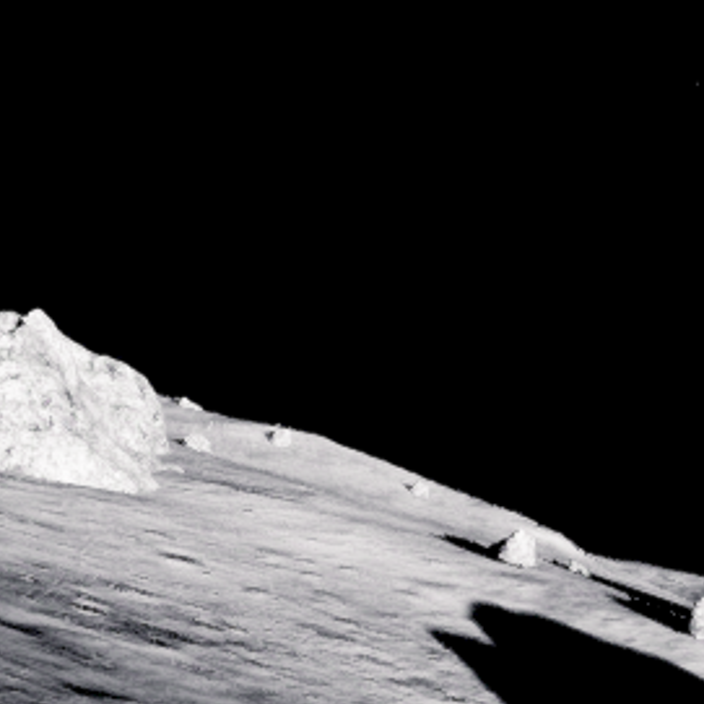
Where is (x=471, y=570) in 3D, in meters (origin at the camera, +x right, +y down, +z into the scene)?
(5.40, 10.04, 37.13)

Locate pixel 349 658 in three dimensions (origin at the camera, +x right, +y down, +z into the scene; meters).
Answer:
(-0.05, 8.53, 21.93)

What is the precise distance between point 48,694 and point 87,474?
24.6m

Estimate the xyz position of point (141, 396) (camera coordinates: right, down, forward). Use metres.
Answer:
(-12.37, 2.80, 48.28)

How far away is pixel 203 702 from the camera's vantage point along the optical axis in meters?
14.1

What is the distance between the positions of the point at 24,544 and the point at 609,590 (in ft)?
95.7

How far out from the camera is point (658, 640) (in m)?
33.2

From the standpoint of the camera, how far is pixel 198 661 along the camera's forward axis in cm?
1681

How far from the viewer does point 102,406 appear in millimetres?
44661

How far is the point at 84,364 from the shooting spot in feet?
158

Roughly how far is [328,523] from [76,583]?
67.4 ft

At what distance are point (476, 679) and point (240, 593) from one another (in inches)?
304

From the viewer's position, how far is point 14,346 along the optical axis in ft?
123

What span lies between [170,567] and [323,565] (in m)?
8.61

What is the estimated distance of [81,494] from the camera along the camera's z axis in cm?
3280

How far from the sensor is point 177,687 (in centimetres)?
1449

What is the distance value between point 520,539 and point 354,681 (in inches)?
852

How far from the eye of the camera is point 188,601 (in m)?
21.9
